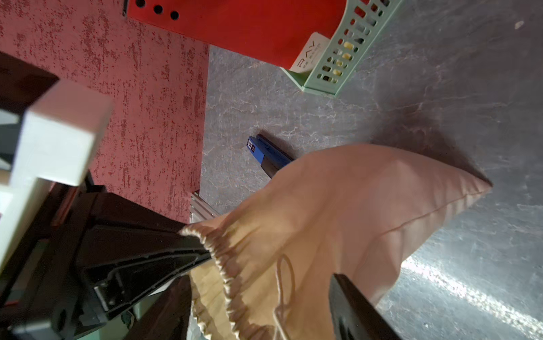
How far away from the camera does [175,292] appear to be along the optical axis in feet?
0.262

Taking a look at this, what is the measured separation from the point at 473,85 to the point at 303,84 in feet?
0.653

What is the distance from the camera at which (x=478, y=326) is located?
0.292 m

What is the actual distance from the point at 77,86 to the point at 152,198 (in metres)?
0.729

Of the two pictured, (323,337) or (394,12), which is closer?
(323,337)

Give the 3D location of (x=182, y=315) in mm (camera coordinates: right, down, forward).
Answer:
(-33, 49, 83)

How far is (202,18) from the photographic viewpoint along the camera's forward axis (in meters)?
0.218

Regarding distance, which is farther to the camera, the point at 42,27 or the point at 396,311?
the point at 42,27

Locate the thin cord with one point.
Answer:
(280, 291)

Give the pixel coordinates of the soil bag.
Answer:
[357,207]

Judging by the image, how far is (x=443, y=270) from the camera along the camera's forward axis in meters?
0.311

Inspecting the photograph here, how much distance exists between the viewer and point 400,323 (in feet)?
1.159

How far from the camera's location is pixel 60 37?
1.586 feet

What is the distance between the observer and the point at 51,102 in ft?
0.248

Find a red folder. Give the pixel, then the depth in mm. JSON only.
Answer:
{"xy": [252, 7], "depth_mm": 233}

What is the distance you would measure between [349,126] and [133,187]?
2.128 feet

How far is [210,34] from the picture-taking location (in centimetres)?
23.5

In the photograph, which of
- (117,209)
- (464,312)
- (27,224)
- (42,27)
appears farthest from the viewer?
(42,27)

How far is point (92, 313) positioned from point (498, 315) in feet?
1.297

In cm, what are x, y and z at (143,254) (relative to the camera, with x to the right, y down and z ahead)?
(-7.4, 4.5, 12.8)
